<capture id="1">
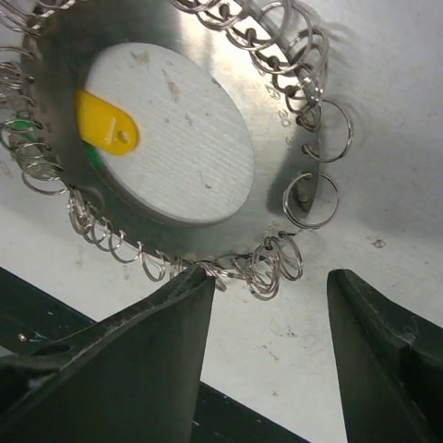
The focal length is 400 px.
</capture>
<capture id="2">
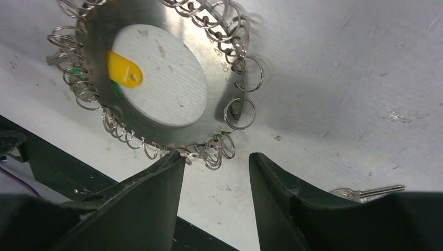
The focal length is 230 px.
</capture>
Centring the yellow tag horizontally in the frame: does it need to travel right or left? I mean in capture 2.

right

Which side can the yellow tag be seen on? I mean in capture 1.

left

